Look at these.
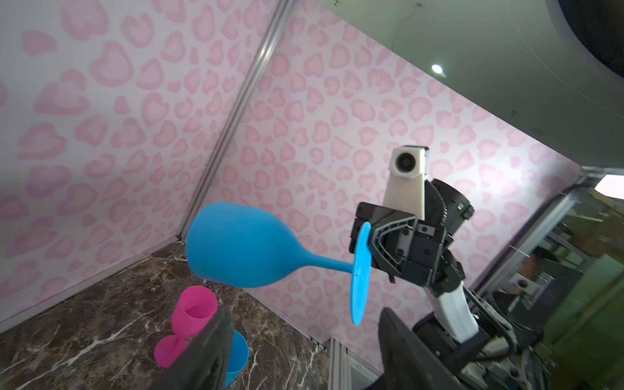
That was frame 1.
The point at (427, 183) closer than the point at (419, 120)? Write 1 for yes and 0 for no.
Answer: 1
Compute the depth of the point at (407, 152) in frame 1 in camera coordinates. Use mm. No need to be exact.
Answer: The camera is 253 millimeters from the point at (407, 152) in frame 1.
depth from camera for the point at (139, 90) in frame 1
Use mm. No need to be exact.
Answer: Its depth is about 452 millimeters.
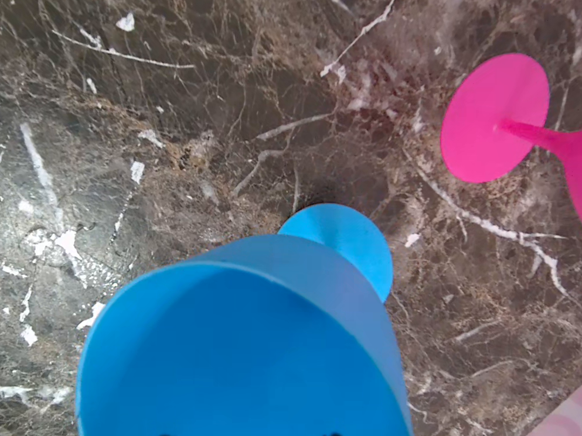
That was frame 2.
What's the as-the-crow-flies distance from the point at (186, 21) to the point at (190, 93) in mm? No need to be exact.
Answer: My estimate is 32 millimeters.
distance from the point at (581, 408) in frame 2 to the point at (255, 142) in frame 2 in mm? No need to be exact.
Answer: Close to 505 millimeters.
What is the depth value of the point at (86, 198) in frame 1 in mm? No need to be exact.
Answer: I'd say 466 millimeters.
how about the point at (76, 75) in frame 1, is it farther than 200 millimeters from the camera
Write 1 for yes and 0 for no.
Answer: 1
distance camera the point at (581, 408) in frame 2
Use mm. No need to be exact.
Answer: Depth: 488 millimeters.
